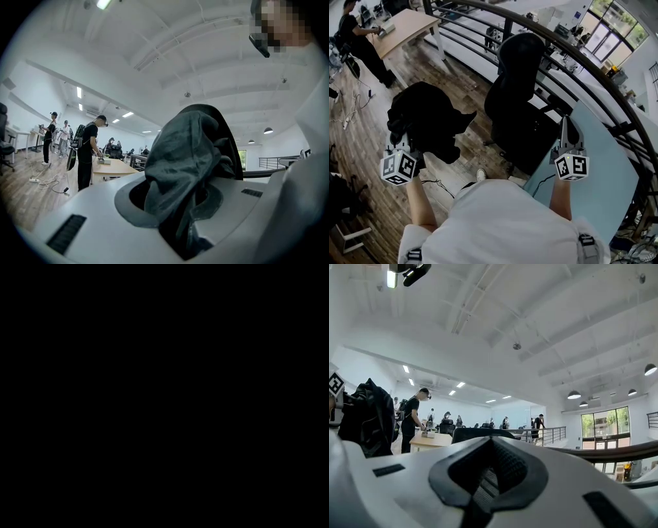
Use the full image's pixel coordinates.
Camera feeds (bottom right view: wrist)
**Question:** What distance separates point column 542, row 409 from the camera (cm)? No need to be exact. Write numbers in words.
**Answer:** Five hundred fourteen centimetres

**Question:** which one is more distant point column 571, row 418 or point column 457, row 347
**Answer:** Point column 571, row 418

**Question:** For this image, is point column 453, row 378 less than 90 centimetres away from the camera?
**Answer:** Nope

